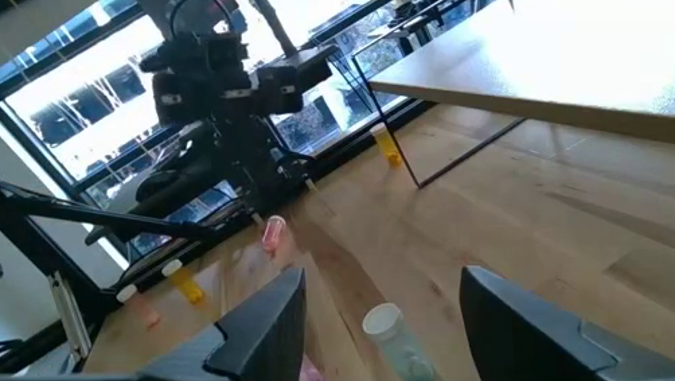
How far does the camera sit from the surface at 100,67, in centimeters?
The depth is 334.5 cm.
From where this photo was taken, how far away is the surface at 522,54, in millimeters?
The depth is 303 mm.
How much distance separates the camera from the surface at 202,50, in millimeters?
Looks like 557 mm.
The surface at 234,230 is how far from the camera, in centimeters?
The camera is 75.6 cm from the surface at 234,230.
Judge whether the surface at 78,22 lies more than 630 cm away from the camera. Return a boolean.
false
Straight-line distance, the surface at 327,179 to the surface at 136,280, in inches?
Just about 14.7 in.
